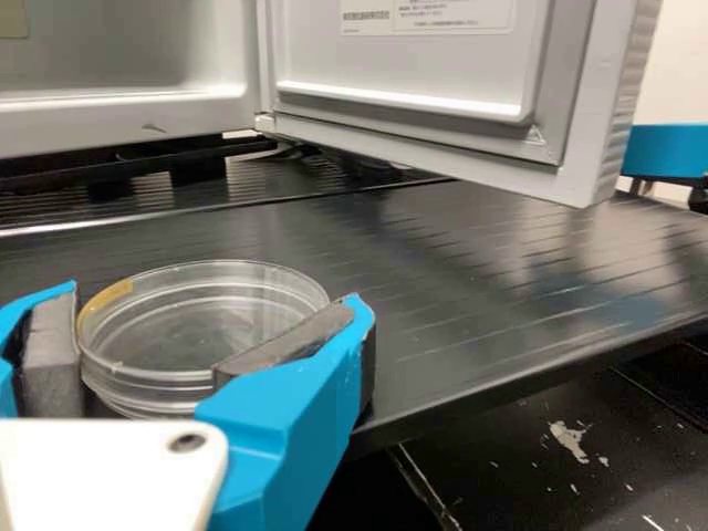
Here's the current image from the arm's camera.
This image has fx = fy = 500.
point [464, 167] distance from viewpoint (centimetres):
30.8
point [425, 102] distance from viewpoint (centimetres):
31.3
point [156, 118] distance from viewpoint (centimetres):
42.5
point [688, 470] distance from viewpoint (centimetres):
31.1
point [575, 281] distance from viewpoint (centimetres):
25.9
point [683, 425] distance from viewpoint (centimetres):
34.9
